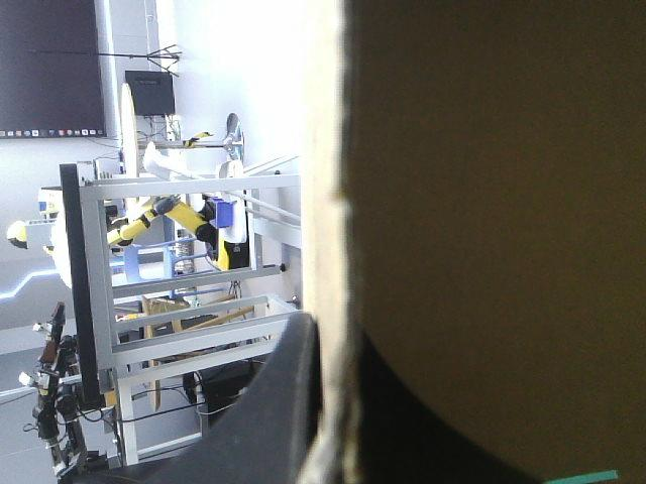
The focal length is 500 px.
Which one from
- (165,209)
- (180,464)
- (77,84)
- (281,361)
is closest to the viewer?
(180,464)

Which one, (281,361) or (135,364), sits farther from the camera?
(135,364)

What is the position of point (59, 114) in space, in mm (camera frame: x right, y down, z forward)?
(-2600, -1032, 5037)

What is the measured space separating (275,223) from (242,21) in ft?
5.204

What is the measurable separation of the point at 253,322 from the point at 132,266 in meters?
2.736

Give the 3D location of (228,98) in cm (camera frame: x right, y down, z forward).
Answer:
(-74.8, -98.4, 412.0)

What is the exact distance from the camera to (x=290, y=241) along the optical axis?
2.985 meters

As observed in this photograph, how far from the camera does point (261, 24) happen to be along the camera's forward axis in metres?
3.381

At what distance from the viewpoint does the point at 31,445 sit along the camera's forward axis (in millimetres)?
3330

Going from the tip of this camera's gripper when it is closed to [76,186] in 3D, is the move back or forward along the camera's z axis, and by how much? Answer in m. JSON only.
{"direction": "forward", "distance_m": 1.681}

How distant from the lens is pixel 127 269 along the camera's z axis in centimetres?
457.8

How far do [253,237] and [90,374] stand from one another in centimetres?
182.7

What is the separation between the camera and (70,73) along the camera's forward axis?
501.5 cm

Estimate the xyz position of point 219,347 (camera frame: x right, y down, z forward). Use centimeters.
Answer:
(-47.5, 62.0, 238.1)

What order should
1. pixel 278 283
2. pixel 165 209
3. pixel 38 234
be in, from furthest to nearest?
pixel 165 209, pixel 278 283, pixel 38 234

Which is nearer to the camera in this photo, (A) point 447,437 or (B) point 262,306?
(A) point 447,437

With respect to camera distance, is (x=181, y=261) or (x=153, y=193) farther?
(x=181, y=261)

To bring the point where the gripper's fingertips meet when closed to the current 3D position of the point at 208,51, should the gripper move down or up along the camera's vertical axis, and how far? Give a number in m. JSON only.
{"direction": "up", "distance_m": 1.511}

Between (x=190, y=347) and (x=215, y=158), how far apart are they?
9.054 ft

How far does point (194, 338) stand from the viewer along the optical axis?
2.112m

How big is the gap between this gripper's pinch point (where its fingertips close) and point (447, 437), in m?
0.055

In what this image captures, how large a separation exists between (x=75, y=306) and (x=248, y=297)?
1.700m

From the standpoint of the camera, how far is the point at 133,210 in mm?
4204

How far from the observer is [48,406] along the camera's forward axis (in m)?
2.014

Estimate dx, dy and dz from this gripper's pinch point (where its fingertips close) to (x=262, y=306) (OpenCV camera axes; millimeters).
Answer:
(-400, 594, 3396)

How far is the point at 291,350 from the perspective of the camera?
0.096 metres

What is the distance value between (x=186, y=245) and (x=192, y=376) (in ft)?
7.950
